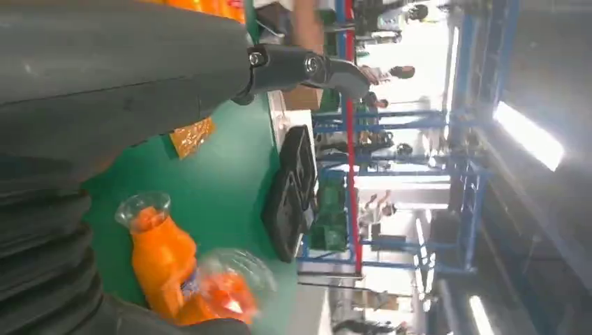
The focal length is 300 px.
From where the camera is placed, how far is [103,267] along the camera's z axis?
0.318m

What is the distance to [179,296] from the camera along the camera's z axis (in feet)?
1.153

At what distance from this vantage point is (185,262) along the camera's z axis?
0.360 m
